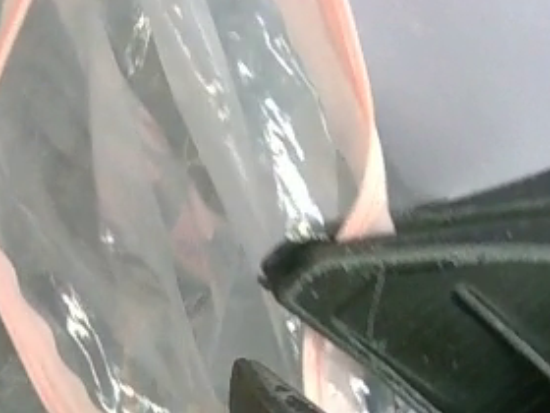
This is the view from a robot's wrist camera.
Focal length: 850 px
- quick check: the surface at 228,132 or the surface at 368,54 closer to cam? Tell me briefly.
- Going with the surface at 228,132.
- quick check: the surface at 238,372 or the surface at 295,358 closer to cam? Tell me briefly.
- Going with the surface at 238,372.
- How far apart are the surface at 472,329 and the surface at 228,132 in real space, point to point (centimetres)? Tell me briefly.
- roughly 6.5cm
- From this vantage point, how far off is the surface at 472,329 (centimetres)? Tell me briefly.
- Approximately 18.5cm.
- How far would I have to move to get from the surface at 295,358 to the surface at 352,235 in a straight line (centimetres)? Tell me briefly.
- Approximately 3.1cm.
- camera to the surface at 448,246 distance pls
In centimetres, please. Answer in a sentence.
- Its depth is about 17.3cm.
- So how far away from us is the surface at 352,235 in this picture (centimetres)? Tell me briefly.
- Depth: 17.1cm.
